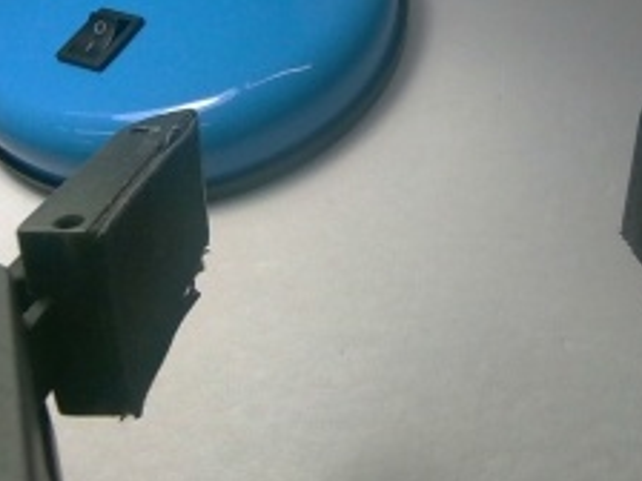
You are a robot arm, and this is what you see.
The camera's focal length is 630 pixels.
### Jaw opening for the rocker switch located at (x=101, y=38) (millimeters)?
Probably around 20 millimeters.

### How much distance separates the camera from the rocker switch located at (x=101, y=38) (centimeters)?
It's 17.0 centimeters away.

